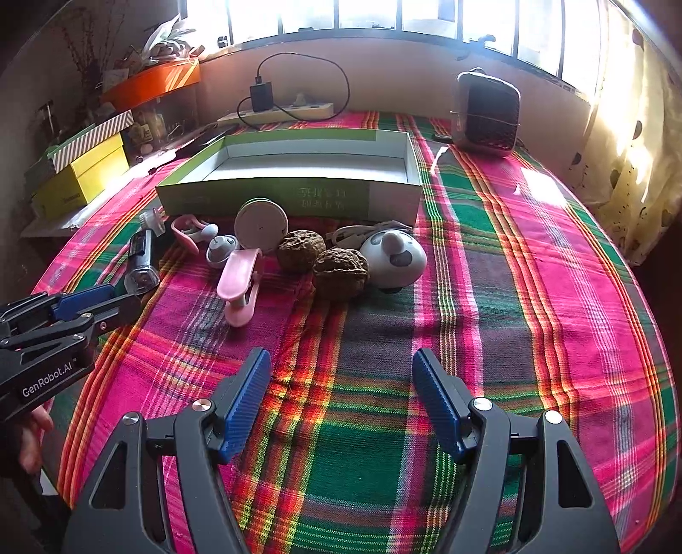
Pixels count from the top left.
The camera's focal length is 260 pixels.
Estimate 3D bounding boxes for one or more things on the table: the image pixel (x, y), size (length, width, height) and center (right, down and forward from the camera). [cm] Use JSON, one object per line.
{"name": "pink clip", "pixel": [238, 284], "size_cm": [4.0, 1.8, 2.4], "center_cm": [-5.5, 0.7, 14.0]}
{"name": "brown walnut", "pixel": [339, 274], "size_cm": [2.8, 1.8, 2.7], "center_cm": [-0.1, 0.2, 14.1]}

